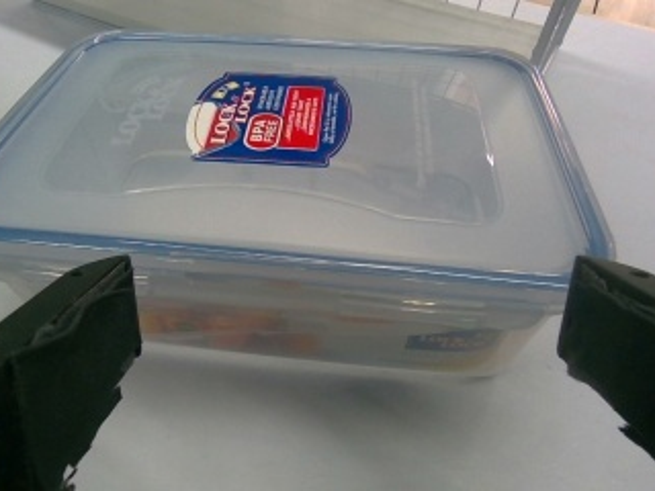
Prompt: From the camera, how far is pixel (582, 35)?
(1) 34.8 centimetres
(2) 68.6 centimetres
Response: (1)

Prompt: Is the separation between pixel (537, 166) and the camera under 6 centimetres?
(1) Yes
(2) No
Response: (2)

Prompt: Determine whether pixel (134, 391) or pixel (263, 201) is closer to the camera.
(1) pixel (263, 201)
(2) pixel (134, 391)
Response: (1)

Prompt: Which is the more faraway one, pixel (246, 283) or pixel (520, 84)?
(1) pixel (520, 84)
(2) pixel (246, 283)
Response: (1)

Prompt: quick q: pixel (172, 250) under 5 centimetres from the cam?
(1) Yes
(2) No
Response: (2)

